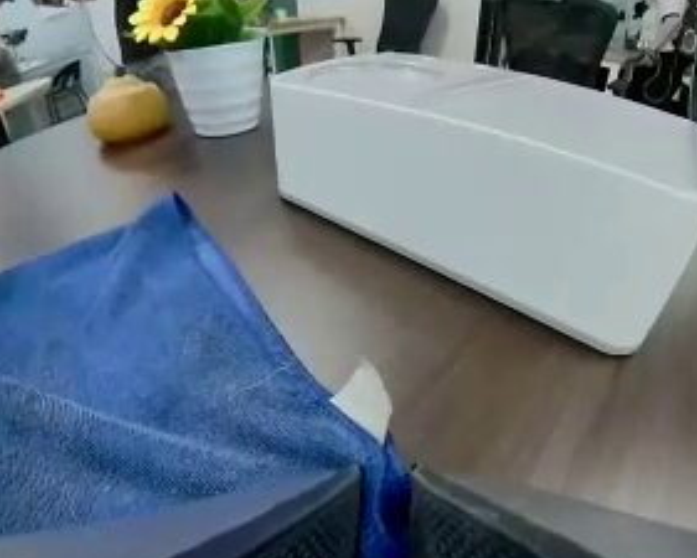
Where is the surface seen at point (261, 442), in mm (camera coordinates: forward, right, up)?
(128, -32, -58)

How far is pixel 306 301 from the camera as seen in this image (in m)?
0.19

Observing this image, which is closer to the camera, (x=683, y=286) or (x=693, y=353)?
(x=693, y=353)

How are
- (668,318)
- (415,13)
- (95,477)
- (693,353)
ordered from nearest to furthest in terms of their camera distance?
1. (95,477)
2. (693,353)
3. (668,318)
4. (415,13)

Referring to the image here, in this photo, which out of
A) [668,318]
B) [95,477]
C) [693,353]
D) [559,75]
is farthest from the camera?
[559,75]

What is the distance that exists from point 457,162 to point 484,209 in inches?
0.98

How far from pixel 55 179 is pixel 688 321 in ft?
1.81

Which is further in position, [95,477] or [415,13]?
[415,13]

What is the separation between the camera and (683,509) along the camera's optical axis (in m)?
0.09

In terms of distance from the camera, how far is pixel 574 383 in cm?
14.2

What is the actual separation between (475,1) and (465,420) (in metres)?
2.68

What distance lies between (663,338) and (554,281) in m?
0.08

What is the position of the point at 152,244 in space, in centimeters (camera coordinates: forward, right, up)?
(21.9, -12.0, 2.1)

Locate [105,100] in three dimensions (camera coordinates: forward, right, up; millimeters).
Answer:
(385, -289, 208)

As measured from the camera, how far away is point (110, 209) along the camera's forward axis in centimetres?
28.1

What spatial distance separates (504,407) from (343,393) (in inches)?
2.56

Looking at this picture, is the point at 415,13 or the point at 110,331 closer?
the point at 110,331

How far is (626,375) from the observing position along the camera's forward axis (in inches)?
5.57

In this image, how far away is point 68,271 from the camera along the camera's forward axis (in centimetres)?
20.7

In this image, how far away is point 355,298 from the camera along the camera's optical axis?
191 mm

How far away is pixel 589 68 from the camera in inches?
50.07

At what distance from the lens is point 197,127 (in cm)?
40.5

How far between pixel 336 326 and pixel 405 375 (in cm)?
4.2
